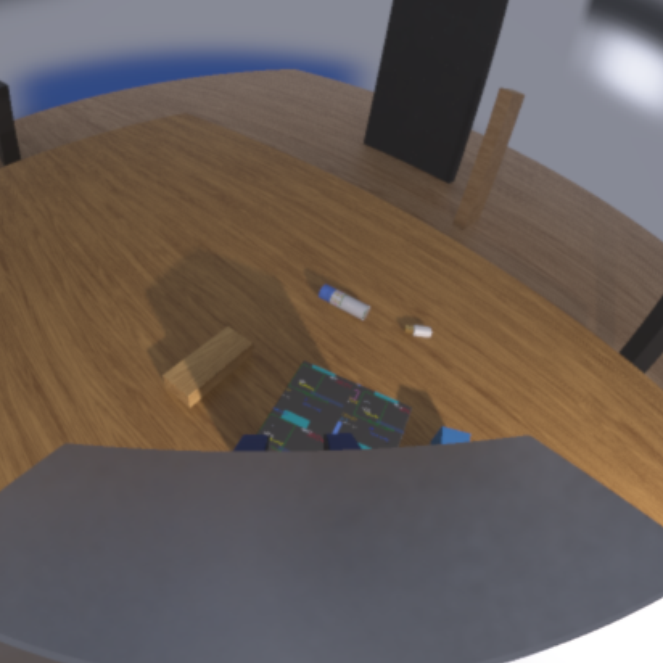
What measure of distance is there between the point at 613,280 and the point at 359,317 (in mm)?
2454

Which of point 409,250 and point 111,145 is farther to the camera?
point 111,145

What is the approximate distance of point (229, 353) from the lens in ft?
1.449

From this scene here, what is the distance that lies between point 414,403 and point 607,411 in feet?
1.080

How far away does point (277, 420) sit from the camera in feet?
1.004

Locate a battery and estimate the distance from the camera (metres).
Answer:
(343, 301), 0.543 metres

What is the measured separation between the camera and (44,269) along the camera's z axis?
51.3 cm

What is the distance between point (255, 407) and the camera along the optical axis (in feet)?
1.386

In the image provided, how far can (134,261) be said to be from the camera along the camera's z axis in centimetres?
55.8

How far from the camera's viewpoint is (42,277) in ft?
1.643

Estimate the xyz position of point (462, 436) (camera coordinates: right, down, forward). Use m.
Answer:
(0.138, 0.110, 0.400)

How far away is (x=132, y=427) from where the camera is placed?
1.230ft

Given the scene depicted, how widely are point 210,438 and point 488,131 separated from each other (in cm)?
198.7

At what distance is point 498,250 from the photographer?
206.3 centimetres

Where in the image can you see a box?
(332, 411)

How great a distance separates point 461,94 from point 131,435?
267.6 cm

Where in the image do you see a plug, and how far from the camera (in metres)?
(419,330), 0.539 metres

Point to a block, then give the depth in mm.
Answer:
(208, 366), 424 mm

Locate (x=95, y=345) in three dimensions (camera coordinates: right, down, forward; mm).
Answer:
(-288, 16, 437)

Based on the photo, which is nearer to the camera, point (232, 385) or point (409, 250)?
point (232, 385)

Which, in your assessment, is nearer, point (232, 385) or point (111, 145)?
point (232, 385)
